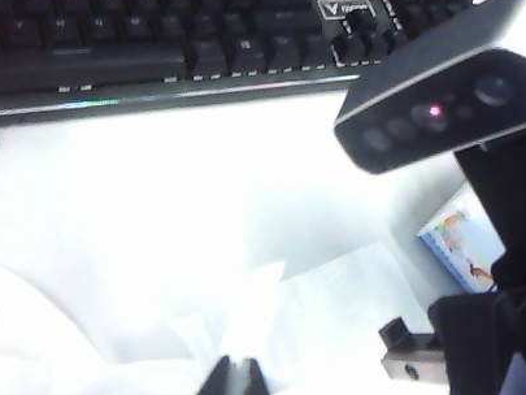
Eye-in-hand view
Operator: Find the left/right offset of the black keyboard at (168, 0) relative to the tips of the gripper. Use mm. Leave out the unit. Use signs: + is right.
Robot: -66
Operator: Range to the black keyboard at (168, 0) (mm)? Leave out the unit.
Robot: 337
